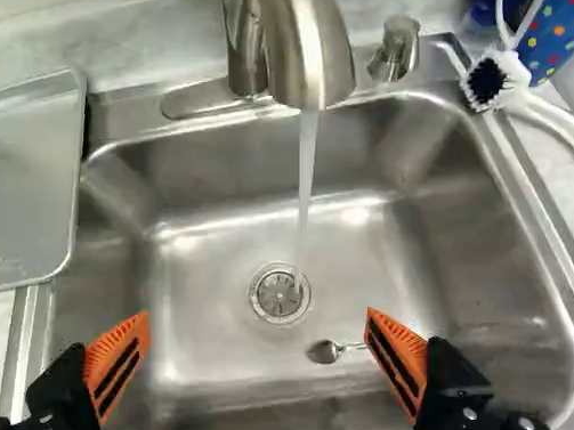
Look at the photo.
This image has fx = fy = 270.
Set the gripper width for the drain at <275, 301>: how wide is it, in cm?
=> 11.2
How much is the distance from the faucet at <288, 45> to the spoon at <326, 350>, in cm?
=> 43.5
Along the viewing direction, how far away is the drain at <275, 301>, in cm?
=> 50.6
